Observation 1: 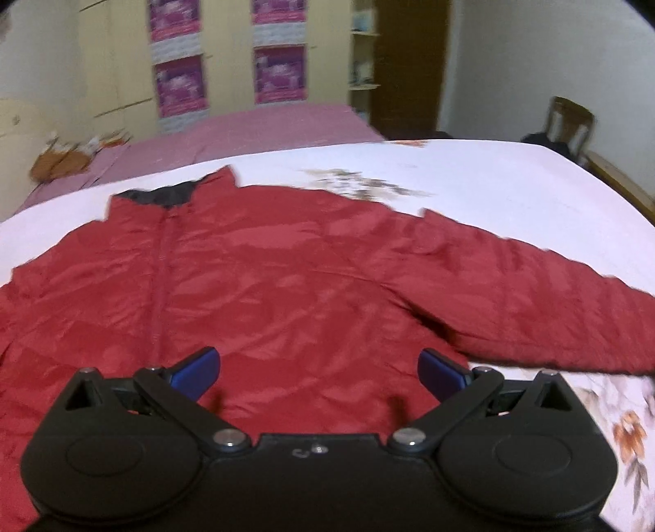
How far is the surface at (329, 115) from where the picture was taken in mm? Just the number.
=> 1583
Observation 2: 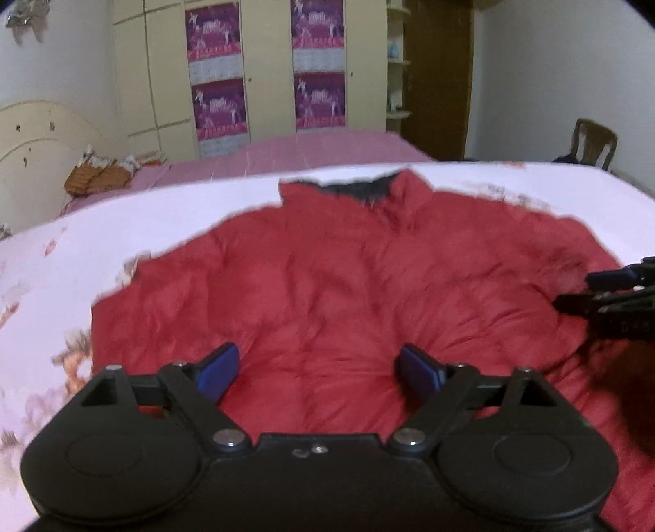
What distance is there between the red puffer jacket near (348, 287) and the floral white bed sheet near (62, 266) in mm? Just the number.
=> 368
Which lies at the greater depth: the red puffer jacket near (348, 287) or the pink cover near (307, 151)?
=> pink cover
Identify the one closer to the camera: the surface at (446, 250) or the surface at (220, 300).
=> surface at (220, 300)
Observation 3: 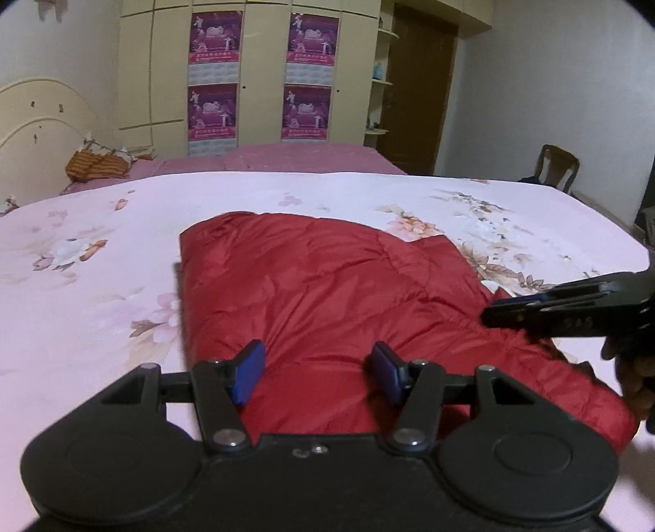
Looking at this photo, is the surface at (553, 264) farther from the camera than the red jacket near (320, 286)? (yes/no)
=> Yes.
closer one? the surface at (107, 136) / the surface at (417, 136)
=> surface at (107, 136)
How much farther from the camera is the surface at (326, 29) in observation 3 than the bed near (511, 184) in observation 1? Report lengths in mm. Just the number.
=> 1314
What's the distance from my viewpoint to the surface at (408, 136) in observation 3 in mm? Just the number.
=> 2986
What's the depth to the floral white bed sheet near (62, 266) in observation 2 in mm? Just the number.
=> 295
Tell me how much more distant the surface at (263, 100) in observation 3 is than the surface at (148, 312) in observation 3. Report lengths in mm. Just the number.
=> 1797
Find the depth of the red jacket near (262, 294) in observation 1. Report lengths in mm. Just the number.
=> 259
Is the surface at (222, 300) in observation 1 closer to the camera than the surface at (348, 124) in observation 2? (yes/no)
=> Yes.
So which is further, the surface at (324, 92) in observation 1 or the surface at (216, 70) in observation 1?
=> surface at (324, 92) in observation 1
